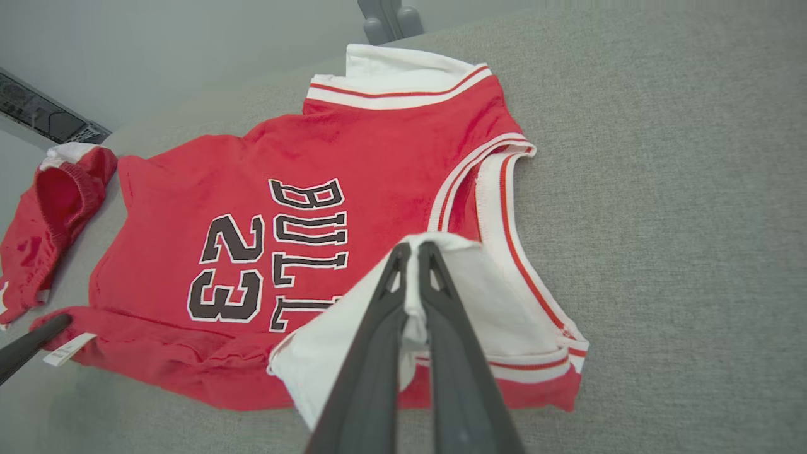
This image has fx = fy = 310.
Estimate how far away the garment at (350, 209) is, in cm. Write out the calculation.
Actual size ≈ 37.6 cm
Edges: (97, 335), (518, 126)
Size in pixels = sqrt((518 - 97)^2 + (335 - 126)^2) = 470 px
Depth = focal length * actual size / size in pixels = 310 * 37.6 / 470 = 24.8 cm
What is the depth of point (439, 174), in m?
0.229
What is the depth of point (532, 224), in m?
0.198
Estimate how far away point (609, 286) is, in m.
0.173
